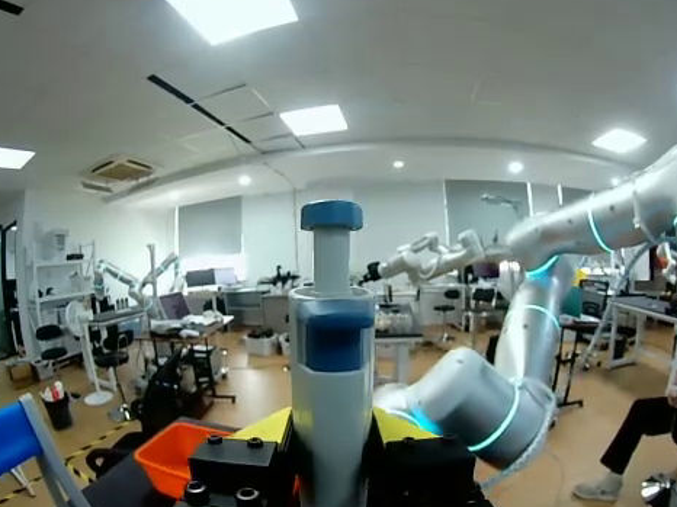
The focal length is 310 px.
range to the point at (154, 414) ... 0.9m
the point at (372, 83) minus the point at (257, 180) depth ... -2.3m
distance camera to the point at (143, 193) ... 4.2m
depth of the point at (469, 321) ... 4.5m
